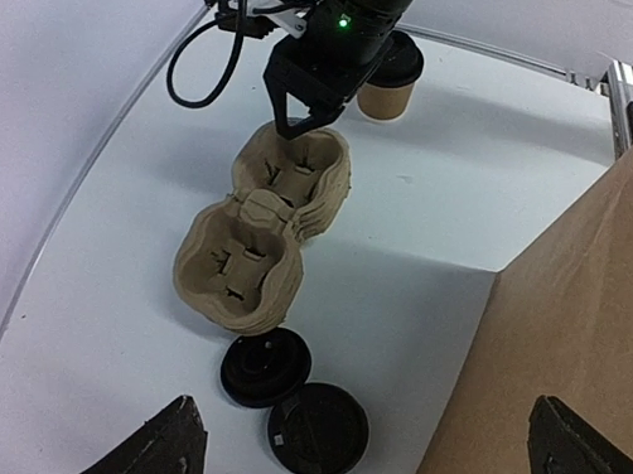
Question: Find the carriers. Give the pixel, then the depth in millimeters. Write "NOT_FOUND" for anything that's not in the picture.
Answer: (269, 225), 372mm

